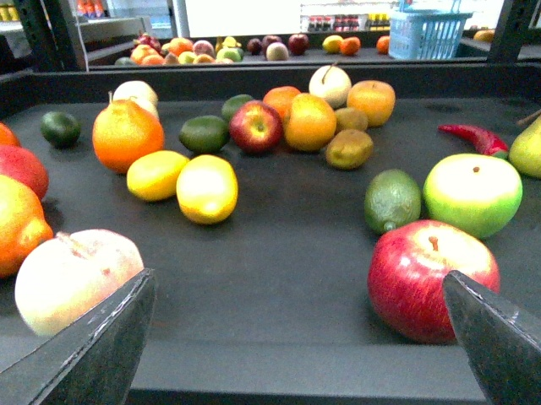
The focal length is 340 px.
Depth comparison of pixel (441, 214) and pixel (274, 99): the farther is pixel (274, 99).
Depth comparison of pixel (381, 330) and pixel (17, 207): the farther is pixel (17, 207).
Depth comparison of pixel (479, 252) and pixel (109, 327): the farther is pixel (479, 252).
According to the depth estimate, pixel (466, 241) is 9 inches from the camera.
